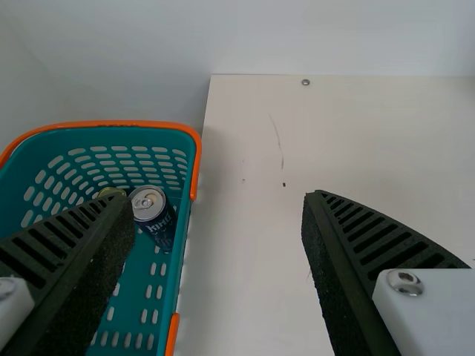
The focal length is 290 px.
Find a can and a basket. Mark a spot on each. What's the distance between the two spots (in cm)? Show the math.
Can: at (154, 213), depth ≈ 38.4 cm
Basket: at (56, 167), depth ≈ 45.0 cm
Gap in the image plane ≈ 18.4 cm
Depth gap = 45.0 - 38.4 = 6.6 cm
Total distance = √(gap in the image plane² + depth gap²) = √(18.4² + 6.6²) = 19.5 cm
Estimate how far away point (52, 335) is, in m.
0.063
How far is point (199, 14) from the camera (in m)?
0.432
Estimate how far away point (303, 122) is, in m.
0.463
